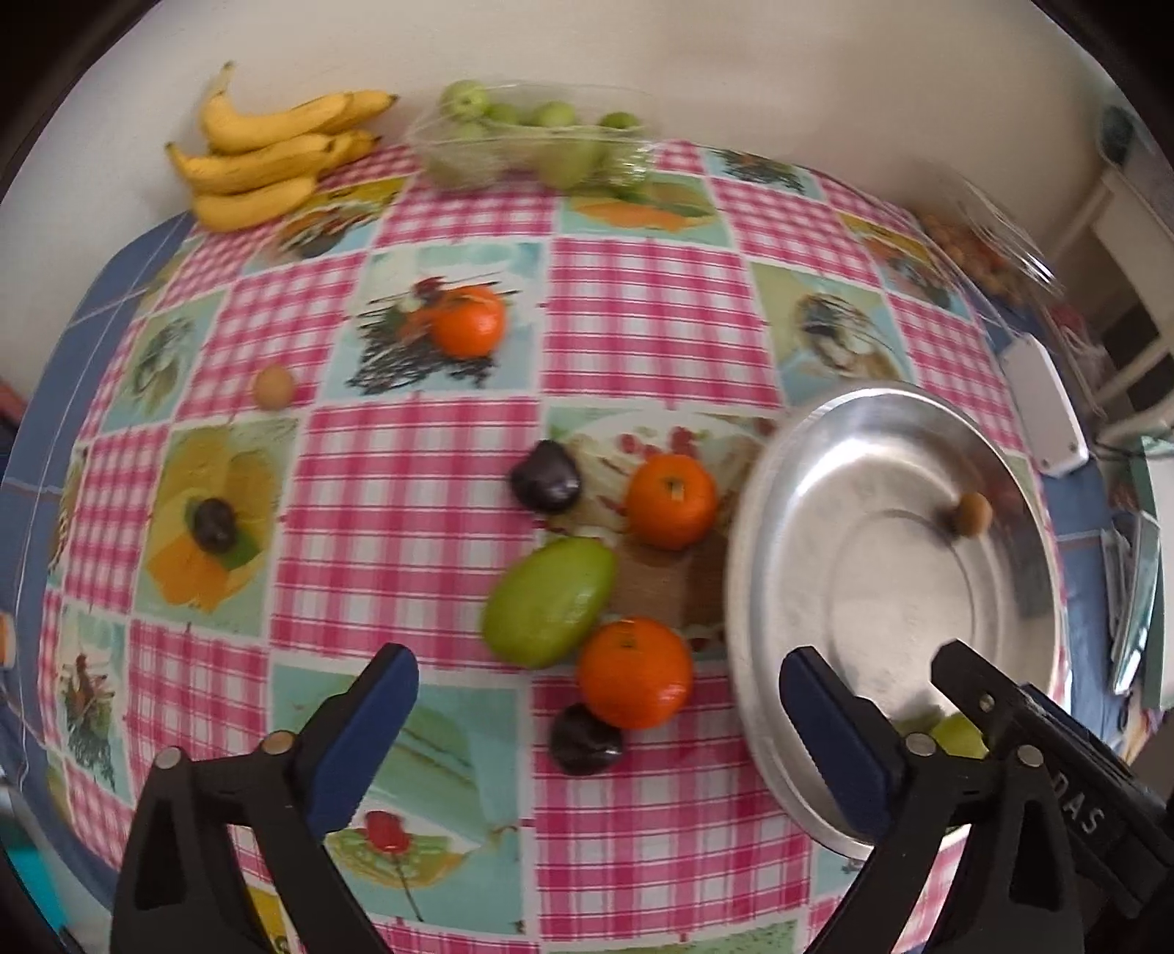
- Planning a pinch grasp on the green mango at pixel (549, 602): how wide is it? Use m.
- From the image, the width of the green mango at pixel (549, 602) is estimated at 0.04 m.
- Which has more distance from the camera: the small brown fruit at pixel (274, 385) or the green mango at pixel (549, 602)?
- In this photo, of the green mango at pixel (549, 602) and the small brown fruit at pixel (274, 385), the more distant one is the small brown fruit.
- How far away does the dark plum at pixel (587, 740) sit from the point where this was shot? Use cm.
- Seen from the camera, the dark plum at pixel (587, 740) lies at a depth of 15 cm.
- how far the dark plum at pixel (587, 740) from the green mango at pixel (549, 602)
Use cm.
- Between the dark plum at pixel (587, 740) and the green mango at pixel (549, 602), the distance is 5 cm.
